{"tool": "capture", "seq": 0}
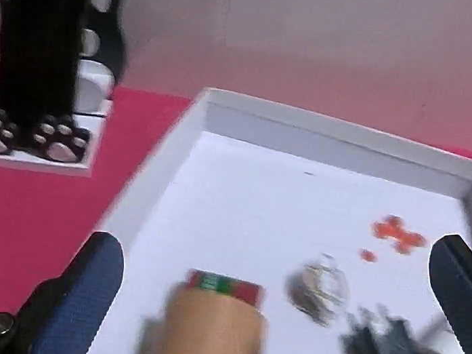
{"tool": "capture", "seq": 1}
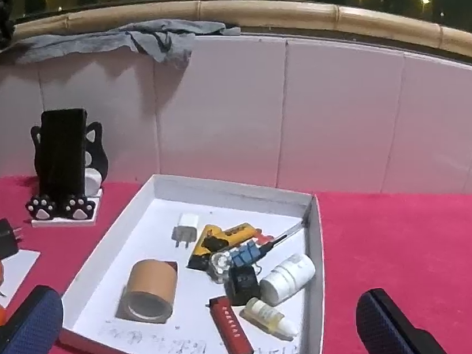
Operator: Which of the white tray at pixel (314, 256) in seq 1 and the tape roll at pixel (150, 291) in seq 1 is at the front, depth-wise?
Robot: the tape roll
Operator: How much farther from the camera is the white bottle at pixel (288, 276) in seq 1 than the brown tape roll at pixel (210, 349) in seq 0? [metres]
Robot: 0.215 m
